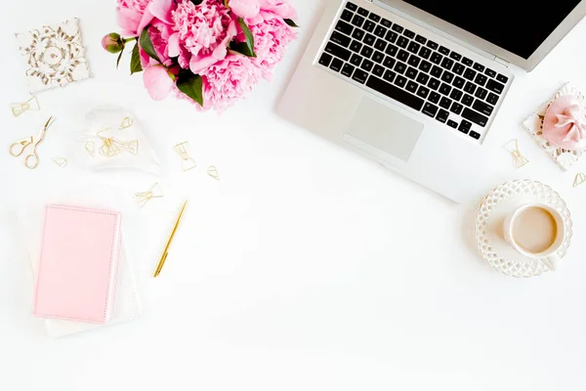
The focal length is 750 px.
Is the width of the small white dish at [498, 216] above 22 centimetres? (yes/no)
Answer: No.
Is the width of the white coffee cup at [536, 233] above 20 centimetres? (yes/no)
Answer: No.
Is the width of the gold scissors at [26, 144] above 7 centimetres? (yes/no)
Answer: No.
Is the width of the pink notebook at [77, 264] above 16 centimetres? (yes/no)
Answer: No.
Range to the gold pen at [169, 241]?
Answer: Looks like 116.6 centimetres.
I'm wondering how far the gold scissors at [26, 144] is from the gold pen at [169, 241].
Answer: Approximately 26.7 centimetres.
